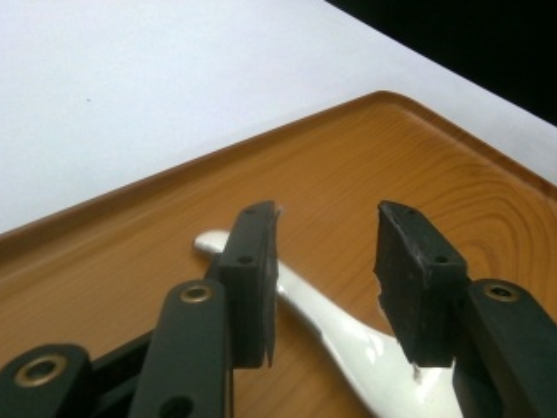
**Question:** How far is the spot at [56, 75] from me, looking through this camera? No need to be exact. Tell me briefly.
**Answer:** Roughly 24 cm from the viewpoint.

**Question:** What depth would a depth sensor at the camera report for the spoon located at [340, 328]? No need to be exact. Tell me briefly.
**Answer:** It's 15 cm away.

